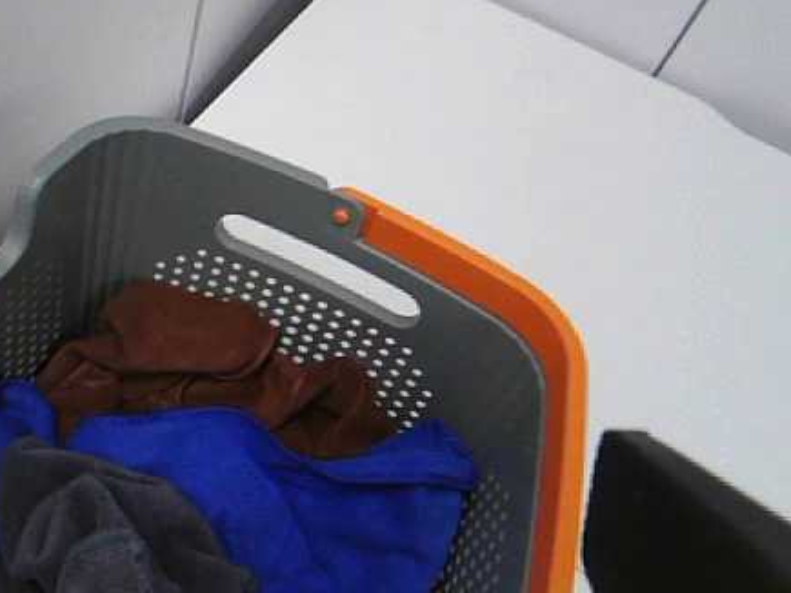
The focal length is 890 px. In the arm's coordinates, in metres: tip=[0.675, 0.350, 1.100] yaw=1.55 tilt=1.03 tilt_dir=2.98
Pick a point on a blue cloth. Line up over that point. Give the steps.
Blue cloth: pixel (306, 530)
Where the gripper would land: below the picture
Gap right in the picture ~ 0.104 m
Gap up in the picture ~ 0.125 m
Picture right, in the arm's axes = (cos(yaw), sin(yaw)) = (cos(1.55), sin(1.55)) = (0.021, 1.000)
Picture up, in the arm's axes = (-sin(yaw), cos(yaw)) = (-1.000, 0.021)
Move = gap right * picture right + gap up * picture up = 0.104 * (0.021, 1.000) + 0.125 * (-1.000, 0.021) = (-0.123, 0.107) m
New position = tip + move = (0.675, 0.350) + (-0.123, 0.107) = (0.552, 0.457) m
Distance to move = sqrt((-0.123)**2 + 0.107**2) = 0.163 m
Already lined up (within 0.02 m)? 0.163 >= 0.02, so no
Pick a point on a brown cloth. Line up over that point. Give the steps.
Brown cloth: pixel (197, 348)
Where the gripper would land: below the picture
Gap right in the picture ~ 0.039 m
Gap up in the picture ~ 0.213 m
Picture right, in the arm's axes = (cos(yaw), sin(yaw)) = (cos(1.55), sin(1.55)) = (0.021, 1.000)
Picture up, in the arm's axes = (-sin(yaw), cos(yaw)) = (-1.000, 0.021)
Move = gap right * picture right + gap up * picture up = 0.039 * (0.021, 1.000) + 0.213 * (-1.000, 0.021) = (-0.212, 0.043) m
New position = tip + move = (0.675, 0.350) + (-0.212, 0.043) = (0.463, 0.393) m
Distance to move = sqrt((-0.212)**2 + 0.043**2) = 0.216 m
Already lined up (within 0.02 m)? 0.216 >= 0.02, so no
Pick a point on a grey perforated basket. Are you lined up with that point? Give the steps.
Grey perforated basket: pixel (126, 213)
Where the gripper would land: below the picture
Gap right in the picture ~ -0.010 m
Gap up in the picture ~ 0.263 m
Picture right, in the arm's axes = (cos(yaw), sin(yaw)) = (cos(1.55), sin(1.55)) = (0.021, 1.000)
Picture up, in the arm's axes = (-sin(yaw), cos(yaw)) = (-1.000, 0.021)
Move = gap right * picture right + gap up * picture up = -0.010 * (0.021, 1.000) + 0.263 * (-1.000, 0.021) = (-0.263, -0.004) m
New position = tip + move = (0.675, 0.350) + (-0.263, -0.004) = (0.412, 0.346) m
Distance to move = sqrt((-0.263)**2 + (-0.004)**2) = 0.263 m
Lined up (within 0.02 m)? 0.263 >= 0.02, so no
